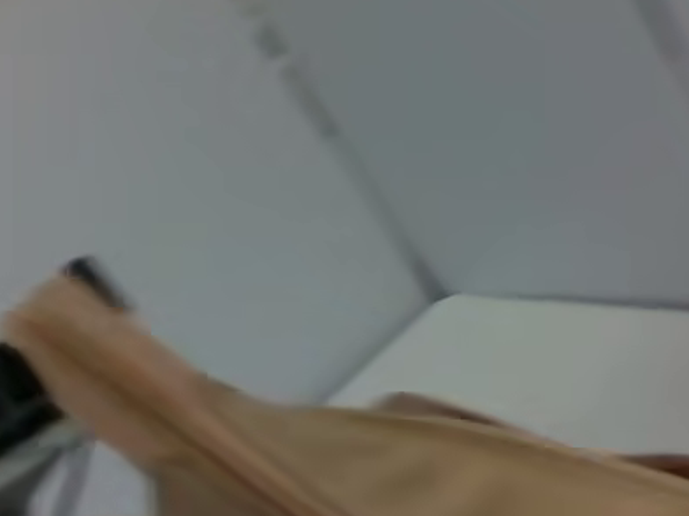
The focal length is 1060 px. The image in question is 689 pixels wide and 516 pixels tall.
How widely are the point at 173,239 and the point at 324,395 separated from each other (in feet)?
0.668

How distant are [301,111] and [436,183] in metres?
0.145

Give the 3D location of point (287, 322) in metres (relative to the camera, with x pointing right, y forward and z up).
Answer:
(-0.051, 0.947, -0.057)

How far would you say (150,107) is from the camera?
0.879m

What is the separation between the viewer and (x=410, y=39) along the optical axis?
31.33 inches

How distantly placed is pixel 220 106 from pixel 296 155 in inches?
3.26

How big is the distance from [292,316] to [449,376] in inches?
6.39

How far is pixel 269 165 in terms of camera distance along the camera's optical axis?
3.068ft

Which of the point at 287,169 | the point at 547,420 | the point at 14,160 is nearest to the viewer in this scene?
the point at 547,420

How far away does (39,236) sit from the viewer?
2.748 feet

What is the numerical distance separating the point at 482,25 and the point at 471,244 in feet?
0.767

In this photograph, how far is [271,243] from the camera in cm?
93.9

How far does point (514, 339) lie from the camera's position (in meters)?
0.855

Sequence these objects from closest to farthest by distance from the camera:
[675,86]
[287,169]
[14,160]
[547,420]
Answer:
[675,86] → [547,420] → [14,160] → [287,169]

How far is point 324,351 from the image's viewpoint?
0.966 m

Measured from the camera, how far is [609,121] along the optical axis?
0.697 metres

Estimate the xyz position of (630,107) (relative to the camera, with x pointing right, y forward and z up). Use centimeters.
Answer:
(18.0, 67.6, 9.5)

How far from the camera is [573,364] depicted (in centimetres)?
77.3

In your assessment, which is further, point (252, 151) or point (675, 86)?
point (252, 151)

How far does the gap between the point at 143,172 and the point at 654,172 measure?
16.15 inches

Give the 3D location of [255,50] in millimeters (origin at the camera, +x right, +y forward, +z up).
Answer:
(-77, 923, 181)

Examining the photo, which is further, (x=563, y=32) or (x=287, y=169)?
(x=287, y=169)
